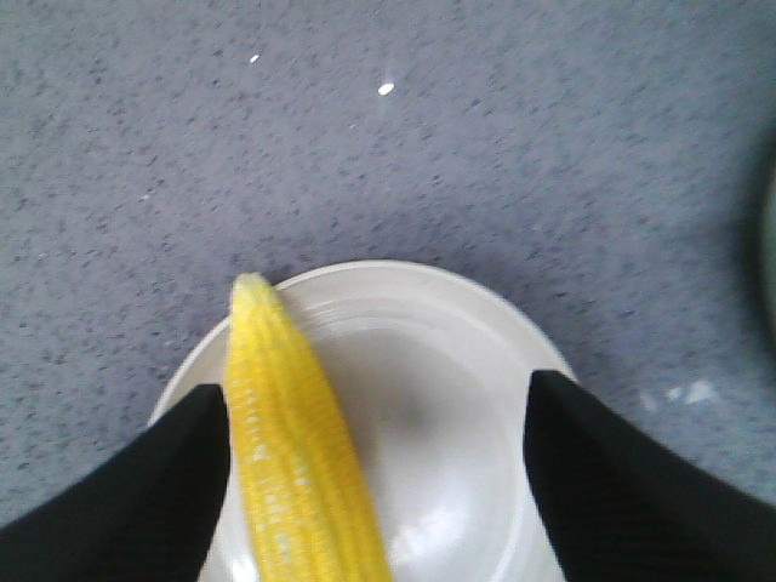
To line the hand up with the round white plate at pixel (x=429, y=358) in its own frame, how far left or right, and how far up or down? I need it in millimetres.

right 28, then down 69

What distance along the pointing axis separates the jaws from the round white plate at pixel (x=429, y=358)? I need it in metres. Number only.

0.140

